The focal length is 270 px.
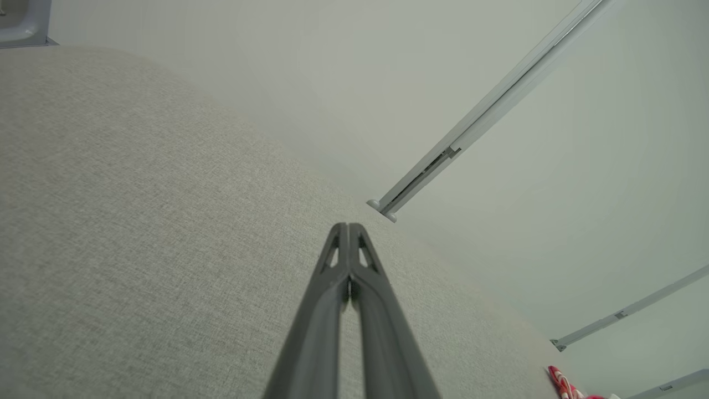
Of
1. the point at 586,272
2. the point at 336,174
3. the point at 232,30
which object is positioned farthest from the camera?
the point at 586,272

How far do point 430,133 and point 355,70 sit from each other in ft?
0.775

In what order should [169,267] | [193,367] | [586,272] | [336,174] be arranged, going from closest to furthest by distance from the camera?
[193,367] < [169,267] < [336,174] < [586,272]

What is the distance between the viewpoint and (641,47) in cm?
54.5

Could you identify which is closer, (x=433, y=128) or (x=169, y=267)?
(x=169, y=267)

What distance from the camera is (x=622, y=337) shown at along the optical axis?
1.015 metres

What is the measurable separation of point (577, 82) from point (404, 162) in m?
0.431

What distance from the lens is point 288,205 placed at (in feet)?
0.959

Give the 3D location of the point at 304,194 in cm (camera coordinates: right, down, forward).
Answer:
(-5.8, 0.2, 33.0)

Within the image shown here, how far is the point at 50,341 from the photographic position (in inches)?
4.51

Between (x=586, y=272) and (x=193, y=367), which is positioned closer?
(x=193, y=367)

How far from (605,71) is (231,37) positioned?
83.3cm

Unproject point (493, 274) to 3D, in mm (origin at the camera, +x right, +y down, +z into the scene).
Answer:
(470, 270, 910)

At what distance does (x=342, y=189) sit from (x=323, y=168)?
0.343 metres

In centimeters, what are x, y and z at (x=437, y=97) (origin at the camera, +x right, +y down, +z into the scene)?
(19.8, -22.4, 63.3)

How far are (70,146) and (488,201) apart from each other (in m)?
0.830

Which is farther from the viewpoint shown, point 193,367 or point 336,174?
point 336,174

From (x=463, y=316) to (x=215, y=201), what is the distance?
34.0cm

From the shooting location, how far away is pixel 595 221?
2.562 ft

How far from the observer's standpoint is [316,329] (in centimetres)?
6.3

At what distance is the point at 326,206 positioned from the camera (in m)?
0.343

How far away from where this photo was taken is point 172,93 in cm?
31.2

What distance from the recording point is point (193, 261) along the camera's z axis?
183mm
